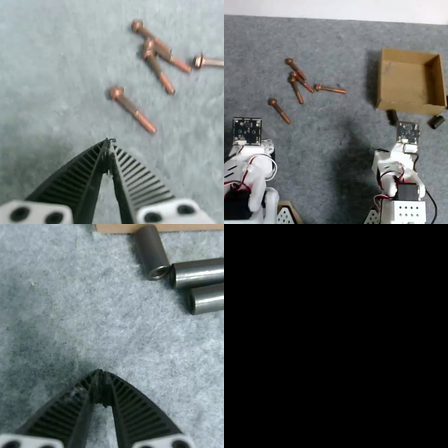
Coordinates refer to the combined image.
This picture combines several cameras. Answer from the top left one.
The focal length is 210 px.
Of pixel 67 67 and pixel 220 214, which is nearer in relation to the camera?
pixel 220 214

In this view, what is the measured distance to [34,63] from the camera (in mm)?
311

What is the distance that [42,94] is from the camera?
0.919 ft

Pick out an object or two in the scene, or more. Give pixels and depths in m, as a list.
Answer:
- single bolt (132, 110): 0.248 m

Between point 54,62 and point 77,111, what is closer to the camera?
point 77,111

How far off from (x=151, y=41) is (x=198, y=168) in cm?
17.3

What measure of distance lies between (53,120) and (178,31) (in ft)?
0.722

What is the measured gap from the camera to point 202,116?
0.778 ft

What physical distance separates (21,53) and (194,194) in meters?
0.299

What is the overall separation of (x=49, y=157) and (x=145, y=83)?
14.7 centimetres

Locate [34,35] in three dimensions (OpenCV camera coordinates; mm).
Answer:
(-124, -122, 342)

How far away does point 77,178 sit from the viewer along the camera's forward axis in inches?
3.80

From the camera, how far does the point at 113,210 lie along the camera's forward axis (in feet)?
0.658

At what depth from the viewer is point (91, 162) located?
0.113 meters

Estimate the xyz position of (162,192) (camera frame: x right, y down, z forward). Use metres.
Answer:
(0.020, 0.032, 0.084)

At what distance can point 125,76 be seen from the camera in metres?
0.279

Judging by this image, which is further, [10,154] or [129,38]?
[129,38]

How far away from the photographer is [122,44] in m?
0.309
